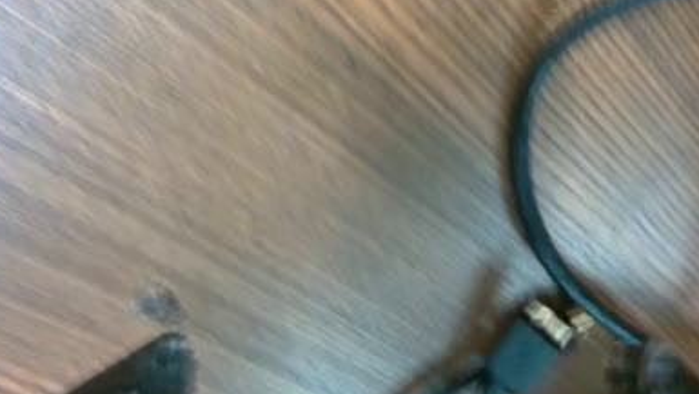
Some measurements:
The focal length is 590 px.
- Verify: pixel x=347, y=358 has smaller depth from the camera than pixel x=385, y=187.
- nope
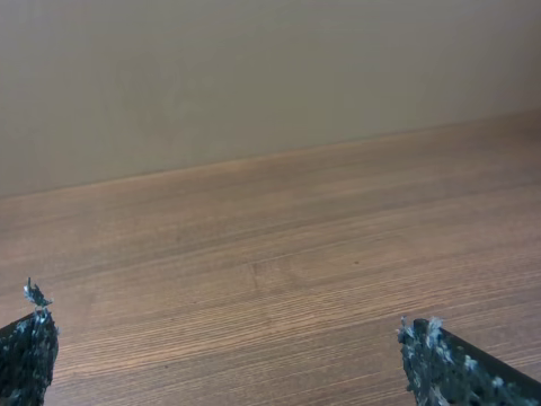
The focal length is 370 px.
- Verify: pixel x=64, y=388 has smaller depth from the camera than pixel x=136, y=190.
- yep
